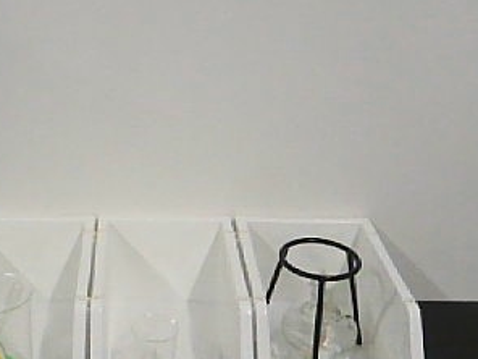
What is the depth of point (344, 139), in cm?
87.8
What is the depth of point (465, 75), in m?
0.86
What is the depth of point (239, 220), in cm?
91.7
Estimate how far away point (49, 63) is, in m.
0.85
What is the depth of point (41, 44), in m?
0.84
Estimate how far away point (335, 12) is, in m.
0.82
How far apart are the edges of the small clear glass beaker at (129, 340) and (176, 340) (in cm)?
5.4
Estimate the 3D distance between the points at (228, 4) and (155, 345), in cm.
37.2
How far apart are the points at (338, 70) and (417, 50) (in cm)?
8.7
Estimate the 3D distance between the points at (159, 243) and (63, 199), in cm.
12.1
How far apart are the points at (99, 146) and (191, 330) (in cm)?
23.4
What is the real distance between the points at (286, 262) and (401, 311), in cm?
17.3
